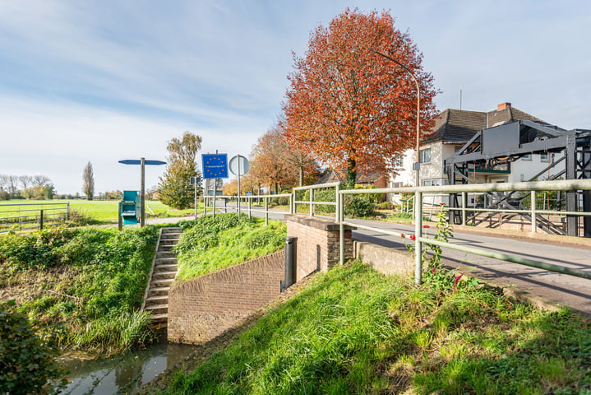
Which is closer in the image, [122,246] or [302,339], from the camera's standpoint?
[302,339]

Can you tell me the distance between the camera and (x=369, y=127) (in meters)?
17.4

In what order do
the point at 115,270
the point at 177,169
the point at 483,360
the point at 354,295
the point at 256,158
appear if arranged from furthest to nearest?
the point at 256,158 → the point at 177,169 → the point at 115,270 → the point at 354,295 → the point at 483,360

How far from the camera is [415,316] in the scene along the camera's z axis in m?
3.19

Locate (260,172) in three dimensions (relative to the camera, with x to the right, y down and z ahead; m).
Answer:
(-4.32, -3.08, 37.65)

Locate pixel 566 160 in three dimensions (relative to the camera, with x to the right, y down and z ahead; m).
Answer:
(8.34, -1.15, 9.47)

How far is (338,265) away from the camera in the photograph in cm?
565

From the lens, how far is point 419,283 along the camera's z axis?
12.0ft

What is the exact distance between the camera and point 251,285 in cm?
804

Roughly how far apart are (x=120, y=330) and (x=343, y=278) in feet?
23.2

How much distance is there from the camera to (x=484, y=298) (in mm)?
3065

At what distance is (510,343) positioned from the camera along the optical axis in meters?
2.45

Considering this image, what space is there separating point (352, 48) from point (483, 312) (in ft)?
58.0

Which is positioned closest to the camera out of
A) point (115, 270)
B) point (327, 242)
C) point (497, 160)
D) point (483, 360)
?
point (483, 360)

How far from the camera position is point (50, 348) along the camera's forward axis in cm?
350

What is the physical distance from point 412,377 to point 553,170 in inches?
1372

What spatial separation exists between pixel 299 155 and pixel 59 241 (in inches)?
898

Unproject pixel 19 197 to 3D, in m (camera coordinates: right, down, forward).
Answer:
(-48.26, 0.05, 53.72)

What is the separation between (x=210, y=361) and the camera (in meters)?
4.26

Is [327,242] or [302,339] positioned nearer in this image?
[302,339]

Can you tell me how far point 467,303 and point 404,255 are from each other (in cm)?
131

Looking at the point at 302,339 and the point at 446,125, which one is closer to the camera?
the point at 302,339

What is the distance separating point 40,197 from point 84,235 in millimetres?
57595
